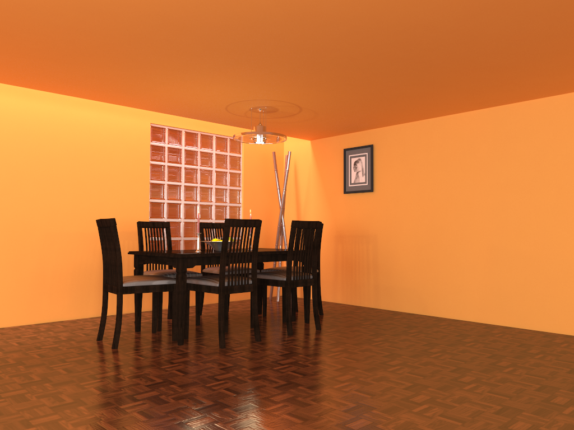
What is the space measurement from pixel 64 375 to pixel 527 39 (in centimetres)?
290

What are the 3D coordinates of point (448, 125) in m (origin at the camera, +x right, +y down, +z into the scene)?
(1.37, -0.76, 4.21)

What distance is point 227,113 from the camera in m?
4.19

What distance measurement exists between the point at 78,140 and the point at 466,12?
3.16m

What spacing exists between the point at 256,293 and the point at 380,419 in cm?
152

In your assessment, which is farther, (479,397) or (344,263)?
(344,263)

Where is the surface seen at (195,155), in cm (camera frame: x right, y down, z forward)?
(-90, -59, 491)

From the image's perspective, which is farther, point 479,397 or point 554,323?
point 554,323

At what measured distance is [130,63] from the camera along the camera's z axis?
295 centimetres

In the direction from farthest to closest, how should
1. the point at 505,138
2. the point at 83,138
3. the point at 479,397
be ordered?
the point at 83,138 > the point at 505,138 > the point at 479,397

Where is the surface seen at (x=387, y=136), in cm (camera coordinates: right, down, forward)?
(94, -74, 467)

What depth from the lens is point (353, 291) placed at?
16.1ft

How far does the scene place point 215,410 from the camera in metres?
2.00

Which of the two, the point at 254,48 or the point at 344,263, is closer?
the point at 254,48

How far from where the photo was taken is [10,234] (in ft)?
12.3

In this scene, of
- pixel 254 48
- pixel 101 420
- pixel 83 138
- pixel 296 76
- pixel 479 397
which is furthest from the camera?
pixel 83 138

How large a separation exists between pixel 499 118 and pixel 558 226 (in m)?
0.95

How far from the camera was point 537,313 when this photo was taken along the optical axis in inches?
144

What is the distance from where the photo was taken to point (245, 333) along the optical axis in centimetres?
352

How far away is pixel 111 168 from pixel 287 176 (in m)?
1.78

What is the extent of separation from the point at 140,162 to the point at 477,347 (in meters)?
3.15

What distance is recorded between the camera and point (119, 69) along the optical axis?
305 centimetres

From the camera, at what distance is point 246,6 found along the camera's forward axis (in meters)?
2.20
